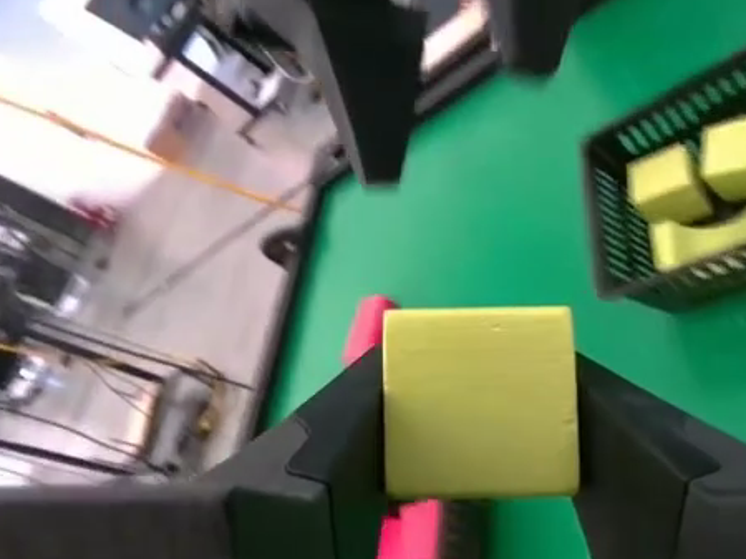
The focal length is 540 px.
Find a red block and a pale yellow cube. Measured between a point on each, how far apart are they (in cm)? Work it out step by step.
Red block: at (370, 324), depth ≈ 45.1 cm
Pale yellow cube: at (478, 403), depth ≈ 8.4 cm
Difference across the image ≈ 6.2 cm
Depth difference = 45.1 - 8.4 = 36.7 cm
Distance = √(difference across the image² + depth difference²) = √(6.2² + 36.7²) = 37.2 cm
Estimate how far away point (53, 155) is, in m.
4.291
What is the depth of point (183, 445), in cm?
290.1
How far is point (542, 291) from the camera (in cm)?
35.8
